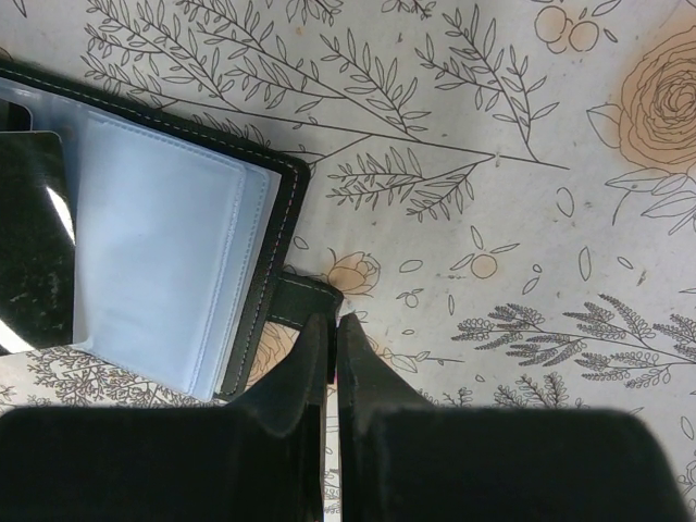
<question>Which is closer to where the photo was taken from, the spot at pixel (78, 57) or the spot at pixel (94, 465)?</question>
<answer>the spot at pixel (94, 465)</answer>
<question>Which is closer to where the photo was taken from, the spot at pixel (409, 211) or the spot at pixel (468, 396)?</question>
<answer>the spot at pixel (409, 211)</answer>
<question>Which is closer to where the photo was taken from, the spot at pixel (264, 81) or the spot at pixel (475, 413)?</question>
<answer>the spot at pixel (475, 413)</answer>
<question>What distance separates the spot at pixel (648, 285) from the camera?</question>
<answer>about 168 mm</answer>
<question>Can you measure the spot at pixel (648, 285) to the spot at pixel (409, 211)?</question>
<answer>about 90 mm</answer>
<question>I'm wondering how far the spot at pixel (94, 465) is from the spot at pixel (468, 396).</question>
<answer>about 178 mm</answer>
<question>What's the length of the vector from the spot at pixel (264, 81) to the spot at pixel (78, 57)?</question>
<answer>about 58 mm</answer>
